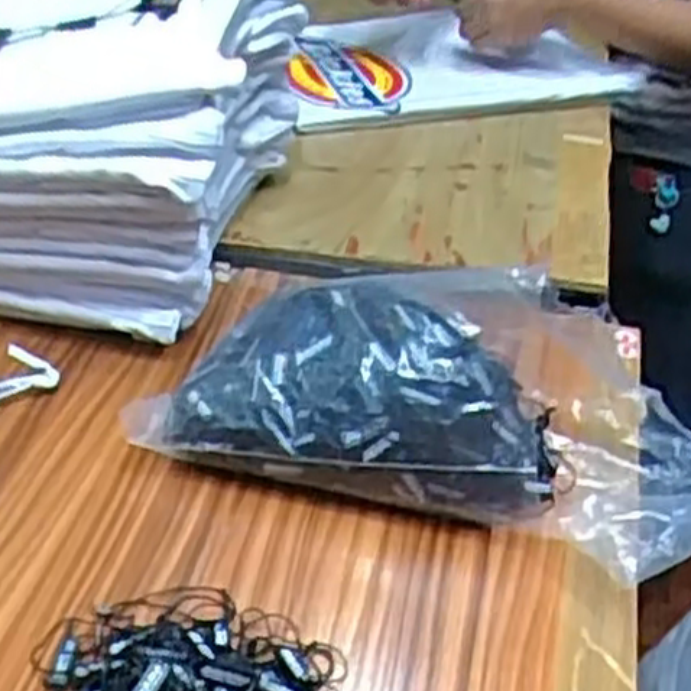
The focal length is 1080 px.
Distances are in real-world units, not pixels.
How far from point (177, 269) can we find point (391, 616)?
26.4 cm

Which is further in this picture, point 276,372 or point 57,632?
point 276,372

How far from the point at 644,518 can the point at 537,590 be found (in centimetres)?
6.5

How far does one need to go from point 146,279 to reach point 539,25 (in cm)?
58.4

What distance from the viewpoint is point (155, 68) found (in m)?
0.77

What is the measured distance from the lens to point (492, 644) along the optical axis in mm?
524

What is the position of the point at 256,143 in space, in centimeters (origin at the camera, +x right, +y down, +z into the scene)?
(-6.9, -15.4, 83.7)

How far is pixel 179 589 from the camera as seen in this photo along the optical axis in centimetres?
53.4

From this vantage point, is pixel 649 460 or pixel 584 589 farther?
pixel 649 460

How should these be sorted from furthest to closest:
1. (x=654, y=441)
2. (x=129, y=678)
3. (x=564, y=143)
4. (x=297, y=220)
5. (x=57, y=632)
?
(x=564, y=143), (x=297, y=220), (x=654, y=441), (x=57, y=632), (x=129, y=678)

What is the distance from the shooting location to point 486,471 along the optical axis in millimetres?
566

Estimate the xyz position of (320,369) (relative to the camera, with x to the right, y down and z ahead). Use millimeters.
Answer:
(-14, 13, 594)

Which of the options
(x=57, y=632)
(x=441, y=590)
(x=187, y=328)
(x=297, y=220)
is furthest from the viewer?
(x=297, y=220)

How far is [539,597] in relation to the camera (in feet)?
1.81

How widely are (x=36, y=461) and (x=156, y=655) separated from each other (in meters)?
0.19

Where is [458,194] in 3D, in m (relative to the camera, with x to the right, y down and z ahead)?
(0.093, -0.124, 0.912)

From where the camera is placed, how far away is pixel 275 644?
0.51m

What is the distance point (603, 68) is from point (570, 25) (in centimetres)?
6.7

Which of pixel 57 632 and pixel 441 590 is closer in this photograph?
pixel 57 632

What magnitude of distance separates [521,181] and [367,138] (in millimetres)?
151

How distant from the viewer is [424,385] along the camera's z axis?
57.5 centimetres

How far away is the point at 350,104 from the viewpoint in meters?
1.05

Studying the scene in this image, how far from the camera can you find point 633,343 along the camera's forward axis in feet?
2.45
